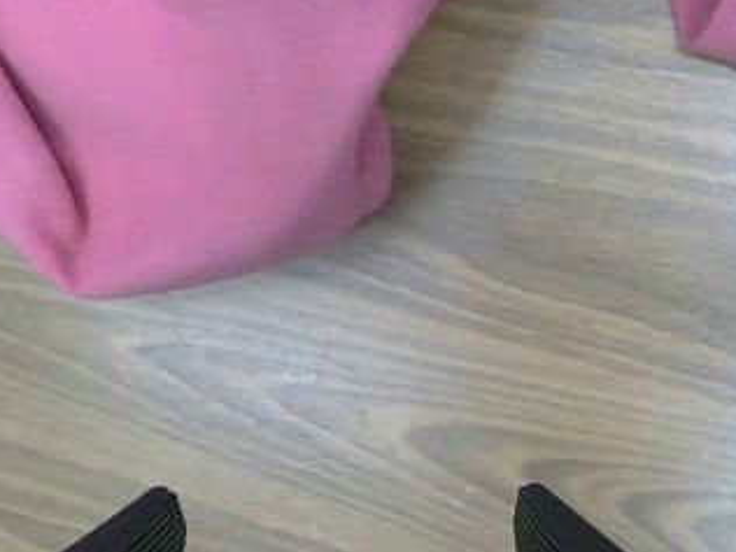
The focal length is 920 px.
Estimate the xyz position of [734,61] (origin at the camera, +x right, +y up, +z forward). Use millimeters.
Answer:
(91, 52, 234)

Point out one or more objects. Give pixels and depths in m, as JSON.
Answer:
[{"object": "pink t-shirt", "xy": [164, 59], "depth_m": 0.254}]

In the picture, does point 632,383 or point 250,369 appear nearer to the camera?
point 632,383

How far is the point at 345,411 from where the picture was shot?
0.905ft

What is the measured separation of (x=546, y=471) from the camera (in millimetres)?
263

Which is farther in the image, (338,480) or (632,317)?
(338,480)

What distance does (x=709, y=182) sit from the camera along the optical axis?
0.803ft

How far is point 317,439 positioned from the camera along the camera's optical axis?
0.914ft

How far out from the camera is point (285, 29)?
221 mm

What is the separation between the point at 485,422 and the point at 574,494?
0.109 ft

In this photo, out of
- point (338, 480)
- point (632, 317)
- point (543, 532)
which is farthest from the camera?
point (338, 480)

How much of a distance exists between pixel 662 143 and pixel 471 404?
3.47 inches

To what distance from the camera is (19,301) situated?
29.8 centimetres

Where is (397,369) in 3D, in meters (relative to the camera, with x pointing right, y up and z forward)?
(0.009, -0.028, 0.270)

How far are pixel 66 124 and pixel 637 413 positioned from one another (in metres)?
0.183

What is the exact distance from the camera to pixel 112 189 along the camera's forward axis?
268 millimetres

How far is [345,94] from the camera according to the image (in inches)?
8.29

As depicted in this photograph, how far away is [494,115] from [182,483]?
0.149 metres
